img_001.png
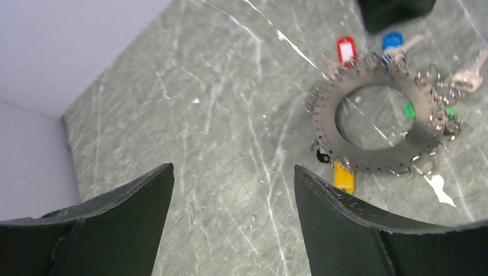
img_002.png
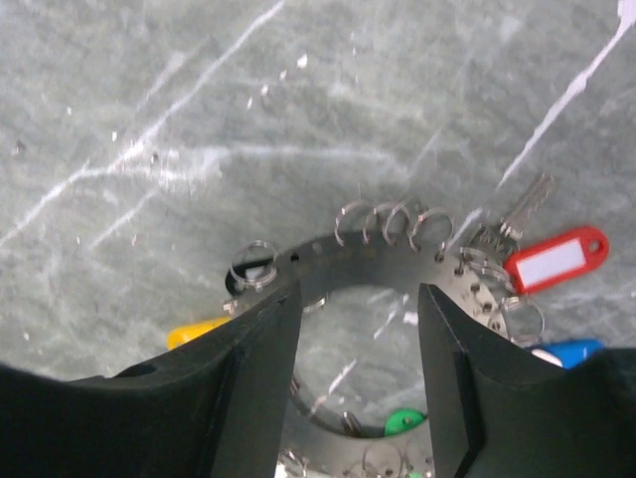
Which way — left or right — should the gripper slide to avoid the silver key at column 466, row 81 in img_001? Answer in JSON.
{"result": "left"}
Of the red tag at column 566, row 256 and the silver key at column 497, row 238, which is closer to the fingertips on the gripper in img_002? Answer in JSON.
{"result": "silver key"}
